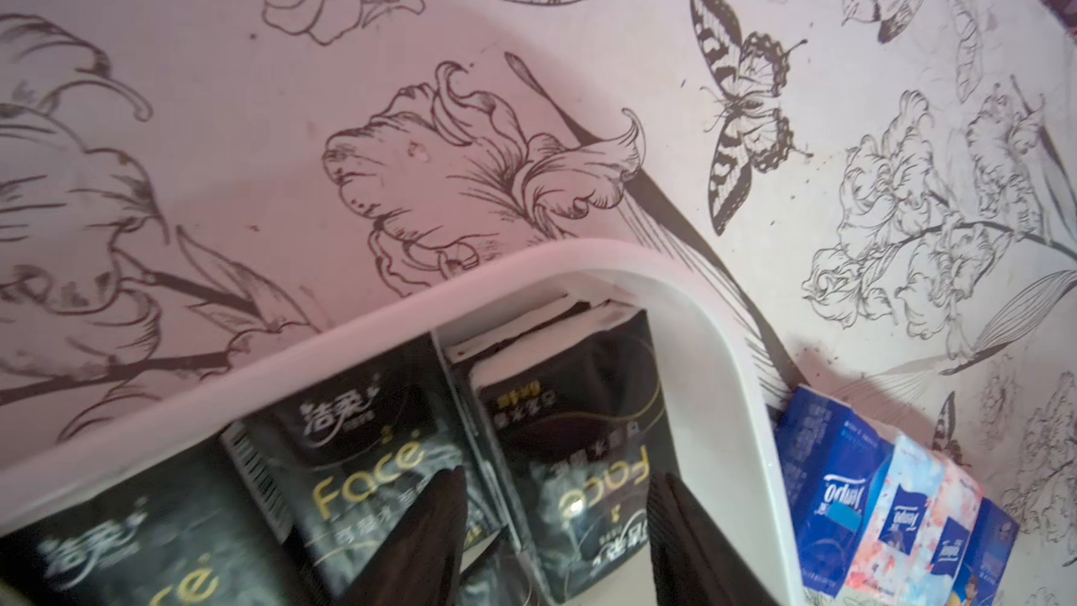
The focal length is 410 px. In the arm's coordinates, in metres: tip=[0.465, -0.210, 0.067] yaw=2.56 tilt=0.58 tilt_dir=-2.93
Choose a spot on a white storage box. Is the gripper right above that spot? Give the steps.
White storage box: pixel (721, 430)
Going straight down, the gripper lands at: (555, 488)
Error right in the image ≈ 0.046 m
Error up in the image ≈ 0.006 m
Image right, in the arm's axes = (cos(yaw), sin(yaw)) = (cos(2.56), sin(2.56)) = (-0.836, 0.549)
Image up, in the arm's axes = (-sin(yaw), cos(yaw)) = (-0.549, -0.836)
Move = error right × image right + error up × image up = 0.046 × (-0.836, 0.549) + 0.006 × (-0.549, -0.836) = (-0.042, 0.020) m
New position = tip + move = (0.465, -0.210) + (-0.042, 0.020) = (0.423, -0.190) m
Distance to move = √((-0.042)² + 0.020²) = 0.047 m
Lined up (within 0.02 m)? 0.047 ≥ 0.02, so no
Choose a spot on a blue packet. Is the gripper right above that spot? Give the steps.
Blue packet: pixel (826, 443)
Going straight down, the gripper lands at: (555, 488)
Error right in the image ≈ 0.135 m
Error up in the image ≈ -0.027 m (as if seen from straight overhead; perspective puts the point's pixel above the landing spot)
Image right, in the arm's axes = (cos(yaw), sin(yaw)) = (cos(2.56), sin(2.56)) = (-0.836, 0.549)
Image up, in the arm's axes = (-sin(yaw), cos(yaw)) = (-0.549, -0.836)
Move = error right × image right + error up × image up = 0.135 × (-0.836, 0.549) + (-0.027) × (-0.549, -0.836) = (-0.098, 0.097) m
New position = tip + move = (0.465, -0.210) + (-0.098, 0.097) = (0.367, -0.113) m
Distance to move = √((-0.098)² + 0.097²) = 0.138 m
Lined up (within 0.02 m)? 0.138 ≥ 0.02, so no
